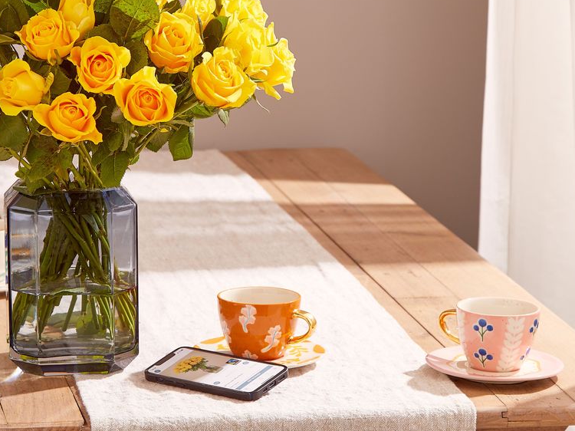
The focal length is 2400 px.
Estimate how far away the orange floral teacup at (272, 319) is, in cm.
270.2
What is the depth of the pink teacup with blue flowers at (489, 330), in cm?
265.7
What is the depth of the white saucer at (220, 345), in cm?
275.2
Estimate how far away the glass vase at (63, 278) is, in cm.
267.2
